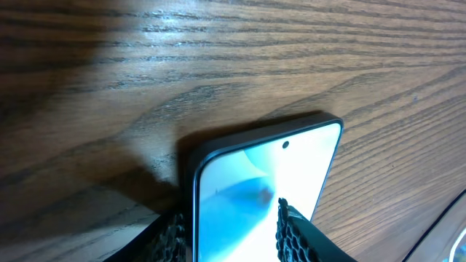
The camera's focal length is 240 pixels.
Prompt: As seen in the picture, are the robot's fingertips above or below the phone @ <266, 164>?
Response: below

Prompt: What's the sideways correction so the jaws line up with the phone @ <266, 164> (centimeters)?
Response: 1.3 centimeters right

